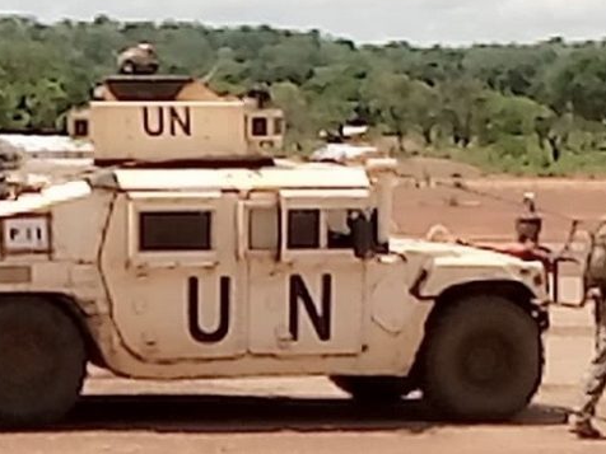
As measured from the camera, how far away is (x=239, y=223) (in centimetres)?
1731

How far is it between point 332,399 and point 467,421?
2.03 meters

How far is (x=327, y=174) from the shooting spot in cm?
1774

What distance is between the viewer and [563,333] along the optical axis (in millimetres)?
25455

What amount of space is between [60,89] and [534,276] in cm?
4551

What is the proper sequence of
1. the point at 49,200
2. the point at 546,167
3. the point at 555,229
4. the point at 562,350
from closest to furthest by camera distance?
the point at 49,200 < the point at 562,350 < the point at 555,229 < the point at 546,167

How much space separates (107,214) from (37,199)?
1.64 ft

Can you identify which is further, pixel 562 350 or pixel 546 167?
pixel 546 167

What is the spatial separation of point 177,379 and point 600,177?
2049 inches

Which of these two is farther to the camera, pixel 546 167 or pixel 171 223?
pixel 546 167

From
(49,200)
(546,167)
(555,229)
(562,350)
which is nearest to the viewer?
(49,200)

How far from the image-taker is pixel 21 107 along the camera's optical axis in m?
62.7

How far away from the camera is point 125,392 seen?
65.6 feet

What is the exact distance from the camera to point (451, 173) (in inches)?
2705

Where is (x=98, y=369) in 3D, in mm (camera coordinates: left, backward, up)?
(1645, -20001, -1148)

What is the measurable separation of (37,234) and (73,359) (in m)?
0.91

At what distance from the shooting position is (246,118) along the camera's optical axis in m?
18.3

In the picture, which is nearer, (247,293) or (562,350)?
(247,293)

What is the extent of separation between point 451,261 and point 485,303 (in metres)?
0.40

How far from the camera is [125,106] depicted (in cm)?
1828

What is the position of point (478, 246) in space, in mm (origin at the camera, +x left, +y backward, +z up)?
(-1385, -19676, -151)

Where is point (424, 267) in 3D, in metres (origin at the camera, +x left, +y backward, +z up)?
(-0.87, -17.77, -0.29)

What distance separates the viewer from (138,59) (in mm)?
19257
